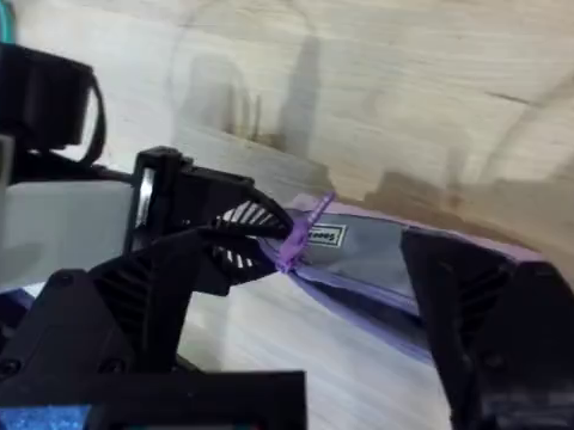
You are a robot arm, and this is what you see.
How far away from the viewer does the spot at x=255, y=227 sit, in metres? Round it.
roughly 0.33 metres
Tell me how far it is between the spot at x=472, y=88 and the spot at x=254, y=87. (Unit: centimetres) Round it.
roughly 20 centimetres
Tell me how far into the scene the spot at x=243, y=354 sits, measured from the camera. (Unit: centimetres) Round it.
roughly 49 centimetres
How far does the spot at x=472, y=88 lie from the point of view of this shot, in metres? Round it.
roughly 0.32 metres
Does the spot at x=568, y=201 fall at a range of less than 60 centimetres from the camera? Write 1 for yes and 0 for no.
1
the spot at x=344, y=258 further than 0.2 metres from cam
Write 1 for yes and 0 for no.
1
